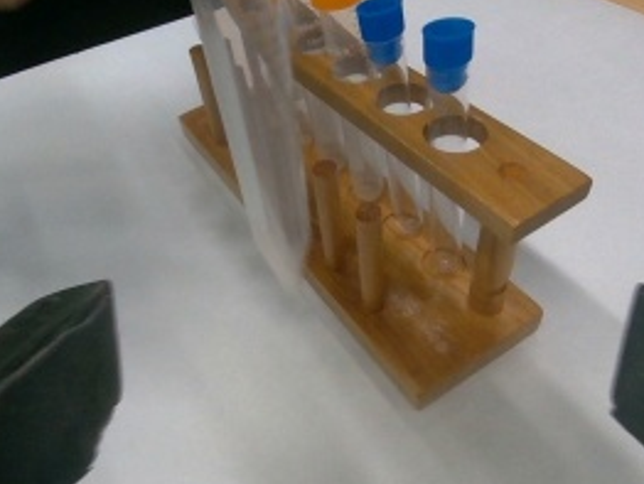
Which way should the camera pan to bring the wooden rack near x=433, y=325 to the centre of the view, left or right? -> right
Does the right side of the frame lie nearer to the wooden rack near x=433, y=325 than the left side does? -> yes
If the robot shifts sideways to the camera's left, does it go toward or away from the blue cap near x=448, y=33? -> away from
